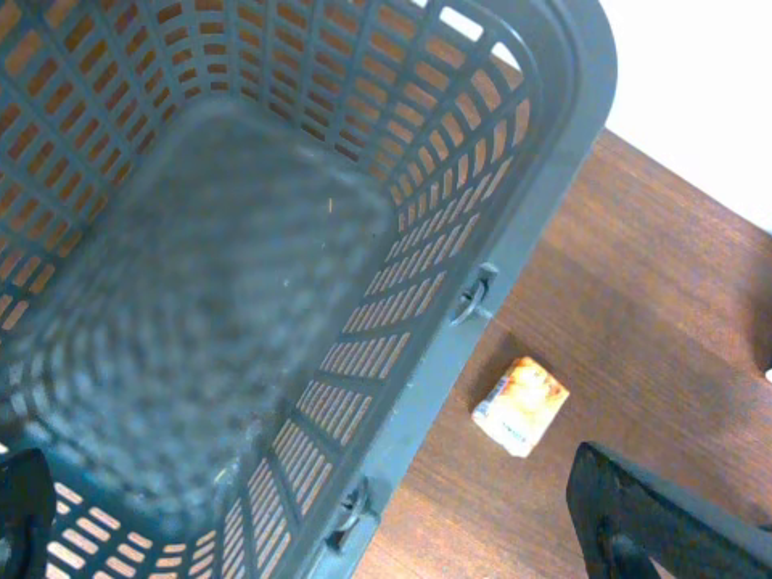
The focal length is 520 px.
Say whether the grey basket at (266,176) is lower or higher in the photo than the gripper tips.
Higher
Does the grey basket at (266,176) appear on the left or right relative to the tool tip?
Left
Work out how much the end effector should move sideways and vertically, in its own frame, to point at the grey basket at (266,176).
Left 0.047 m and down 0.047 m
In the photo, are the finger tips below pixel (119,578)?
No
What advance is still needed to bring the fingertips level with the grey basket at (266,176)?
0.418 m
